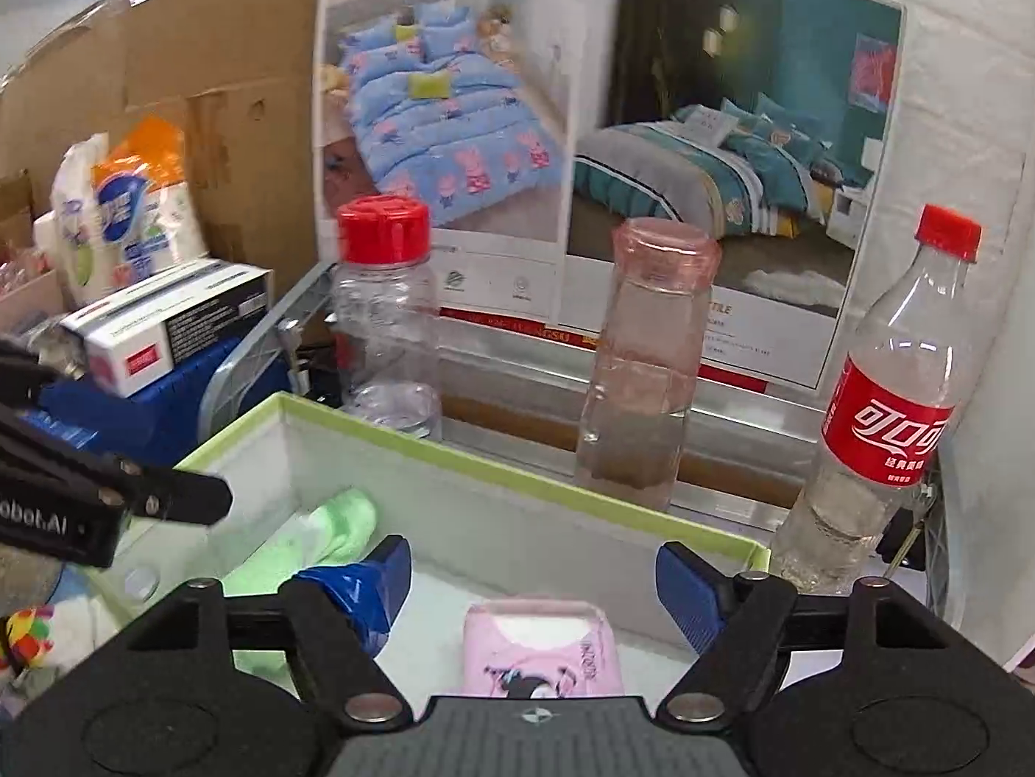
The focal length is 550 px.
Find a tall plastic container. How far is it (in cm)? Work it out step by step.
Pixel: (641, 389)
Opposite edges: (597, 352), (697, 371)
Size in pixels = sqrt((697 - 597)**2 + (371 - 352)**2) = 102 px
Physical size ~ 5.2 cm
Depth = focal length * physical size / size in pixels = 550 * 5.2 / 102 = 28.0 cm
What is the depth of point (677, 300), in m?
0.24
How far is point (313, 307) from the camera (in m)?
0.34
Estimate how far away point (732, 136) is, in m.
0.29
